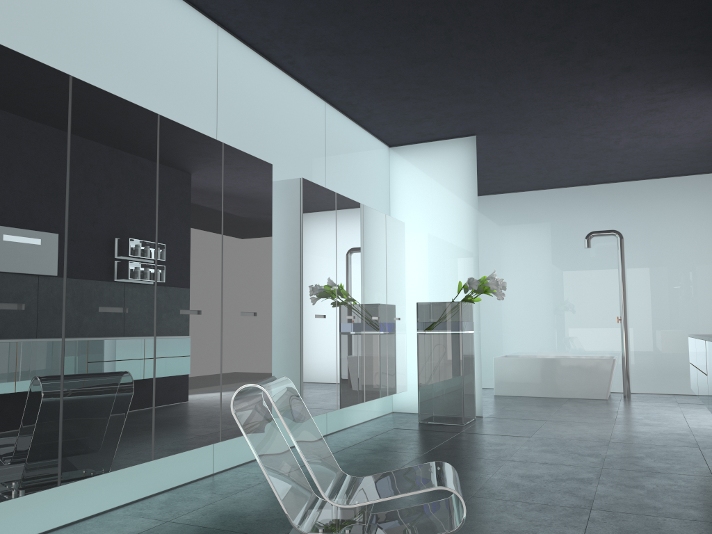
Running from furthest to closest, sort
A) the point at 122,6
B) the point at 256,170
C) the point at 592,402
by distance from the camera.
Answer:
the point at 592,402
the point at 256,170
the point at 122,6

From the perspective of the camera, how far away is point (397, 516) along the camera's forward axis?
368 cm

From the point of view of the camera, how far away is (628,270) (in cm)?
1098

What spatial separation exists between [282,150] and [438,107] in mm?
2199

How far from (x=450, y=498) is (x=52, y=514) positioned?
237cm

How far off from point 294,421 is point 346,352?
2913 mm

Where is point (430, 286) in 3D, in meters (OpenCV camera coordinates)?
(1.02, 0.08, 8.49)

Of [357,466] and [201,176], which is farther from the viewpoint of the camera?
[357,466]

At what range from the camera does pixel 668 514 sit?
12.6ft

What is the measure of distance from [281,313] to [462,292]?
3347 mm

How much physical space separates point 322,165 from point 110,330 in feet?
12.8

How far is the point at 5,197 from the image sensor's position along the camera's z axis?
3013mm

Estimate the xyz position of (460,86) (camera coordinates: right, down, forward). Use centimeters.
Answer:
(114, -211, 671)

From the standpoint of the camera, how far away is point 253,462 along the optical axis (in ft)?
17.8

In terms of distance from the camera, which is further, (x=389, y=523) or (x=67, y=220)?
(x=389, y=523)

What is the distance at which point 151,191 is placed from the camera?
392 cm

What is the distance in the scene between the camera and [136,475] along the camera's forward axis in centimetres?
424

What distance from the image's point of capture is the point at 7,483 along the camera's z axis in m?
2.96

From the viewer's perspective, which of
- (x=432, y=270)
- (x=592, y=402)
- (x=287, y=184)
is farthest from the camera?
(x=592, y=402)

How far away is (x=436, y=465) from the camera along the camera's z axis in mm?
3727

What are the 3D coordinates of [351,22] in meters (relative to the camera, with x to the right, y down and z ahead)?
(-0.04, -2.21, 5.29)

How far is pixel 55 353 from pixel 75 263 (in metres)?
0.49

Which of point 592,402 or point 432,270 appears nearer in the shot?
point 432,270
